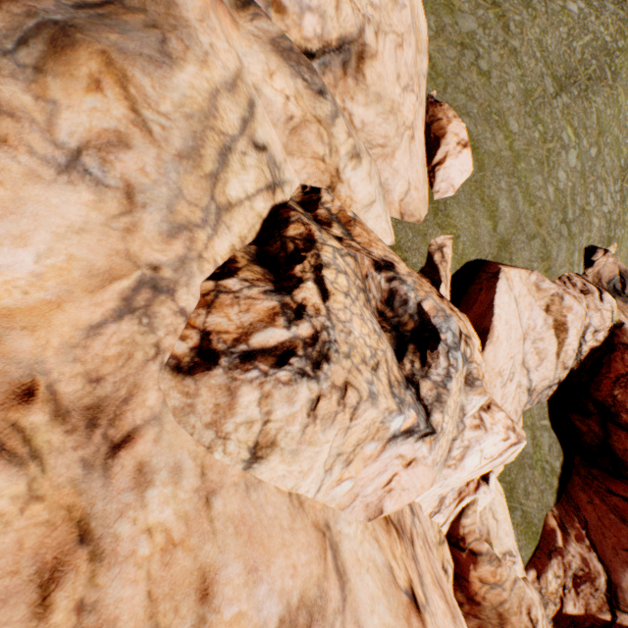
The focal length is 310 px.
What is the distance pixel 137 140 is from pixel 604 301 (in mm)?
19970

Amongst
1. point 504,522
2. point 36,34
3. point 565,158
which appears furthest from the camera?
point 565,158

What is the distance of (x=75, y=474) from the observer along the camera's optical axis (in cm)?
259

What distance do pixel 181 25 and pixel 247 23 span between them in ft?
6.49

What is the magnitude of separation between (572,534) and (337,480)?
594 inches

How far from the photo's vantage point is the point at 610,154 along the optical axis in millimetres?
19297

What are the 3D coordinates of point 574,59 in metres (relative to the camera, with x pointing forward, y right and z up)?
(17.91, 14.86, 14.52)

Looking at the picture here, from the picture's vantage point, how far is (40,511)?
2.32m

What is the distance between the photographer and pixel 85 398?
301 cm

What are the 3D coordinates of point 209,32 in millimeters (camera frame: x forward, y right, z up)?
(4758, -1583, 4260)

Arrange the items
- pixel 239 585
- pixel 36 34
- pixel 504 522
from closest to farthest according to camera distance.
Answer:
pixel 239 585, pixel 36 34, pixel 504 522

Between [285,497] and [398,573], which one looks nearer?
[285,497]

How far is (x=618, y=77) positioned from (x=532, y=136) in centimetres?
1154

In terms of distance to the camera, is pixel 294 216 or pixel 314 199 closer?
pixel 294 216

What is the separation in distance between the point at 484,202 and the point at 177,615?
47.9 ft

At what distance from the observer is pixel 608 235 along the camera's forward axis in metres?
19.5

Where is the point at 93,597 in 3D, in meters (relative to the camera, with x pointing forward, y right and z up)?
(2.18, -1.53, -1.96)

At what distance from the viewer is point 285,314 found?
4059 millimetres

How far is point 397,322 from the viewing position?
18.9 ft

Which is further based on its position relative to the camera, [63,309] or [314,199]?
[314,199]

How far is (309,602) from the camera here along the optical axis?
10.0 ft

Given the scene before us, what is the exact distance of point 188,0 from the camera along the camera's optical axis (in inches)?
181

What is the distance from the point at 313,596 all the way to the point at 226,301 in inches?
130
